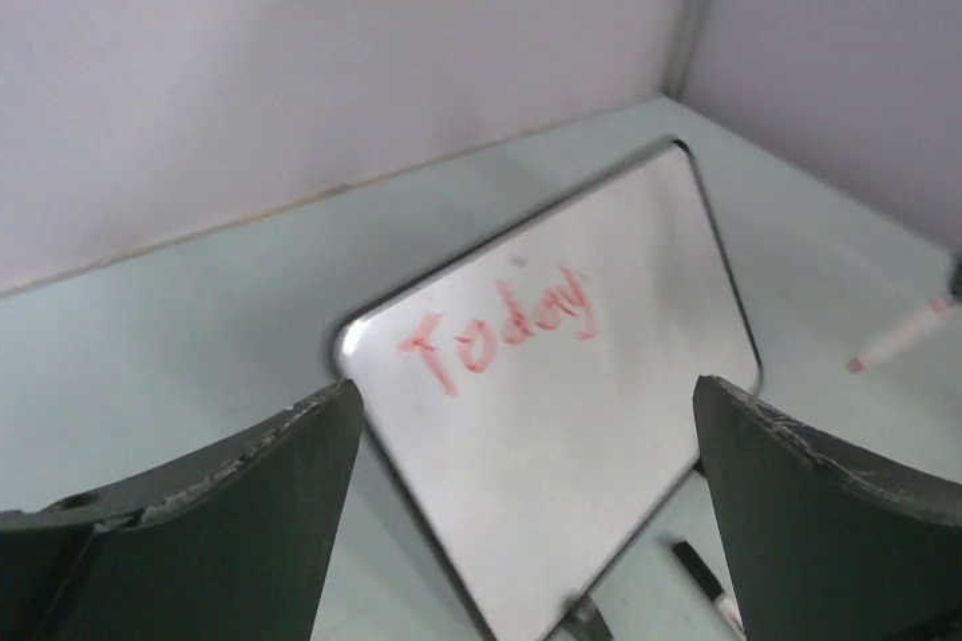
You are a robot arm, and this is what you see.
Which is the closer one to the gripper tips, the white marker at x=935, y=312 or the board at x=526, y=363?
The board.
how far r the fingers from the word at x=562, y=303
0.185 metres.
